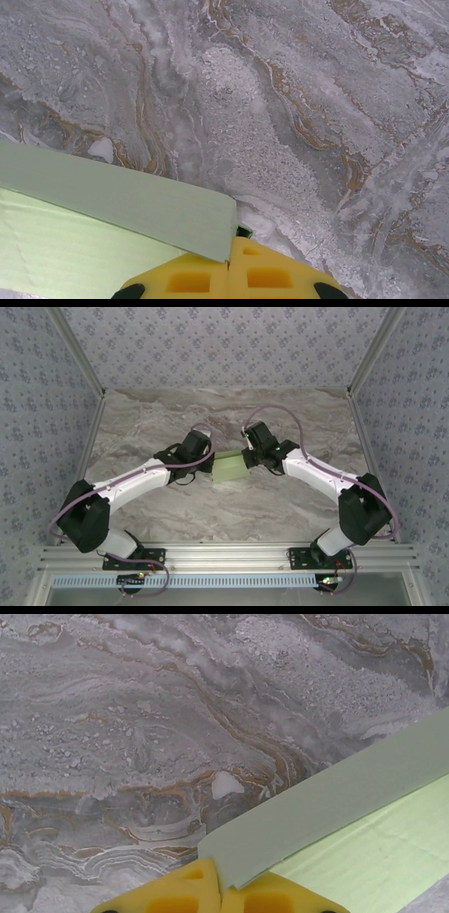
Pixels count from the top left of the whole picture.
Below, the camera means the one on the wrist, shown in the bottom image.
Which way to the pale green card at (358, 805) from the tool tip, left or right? right
